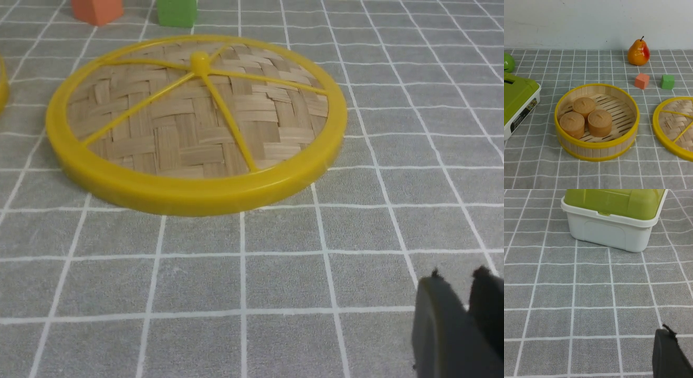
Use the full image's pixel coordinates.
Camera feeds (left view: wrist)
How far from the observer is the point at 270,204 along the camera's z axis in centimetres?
31.1

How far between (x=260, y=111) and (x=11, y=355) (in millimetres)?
209

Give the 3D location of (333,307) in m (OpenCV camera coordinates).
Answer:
(0.044, 0.064, 0.253)

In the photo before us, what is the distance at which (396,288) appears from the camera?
26.3cm

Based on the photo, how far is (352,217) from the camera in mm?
304

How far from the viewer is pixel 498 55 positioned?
470 mm

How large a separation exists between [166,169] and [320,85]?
154mm

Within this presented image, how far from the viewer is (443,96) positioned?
412 millimetres

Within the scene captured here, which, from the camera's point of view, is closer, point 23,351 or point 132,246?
point 23,351

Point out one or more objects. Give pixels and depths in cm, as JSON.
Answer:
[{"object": "lid", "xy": [195, 122], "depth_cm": 32.4}]

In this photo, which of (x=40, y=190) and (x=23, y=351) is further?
(x=40, y=190)

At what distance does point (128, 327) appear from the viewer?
24.6 cm

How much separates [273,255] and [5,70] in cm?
31.5

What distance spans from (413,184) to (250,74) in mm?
148

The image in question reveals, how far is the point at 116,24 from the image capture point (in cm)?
51.2

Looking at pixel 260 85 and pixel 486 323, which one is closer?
pixel 486 323

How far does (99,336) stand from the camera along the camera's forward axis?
0.795 ft

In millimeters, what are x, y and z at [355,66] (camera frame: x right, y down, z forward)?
(98, -116, 451)
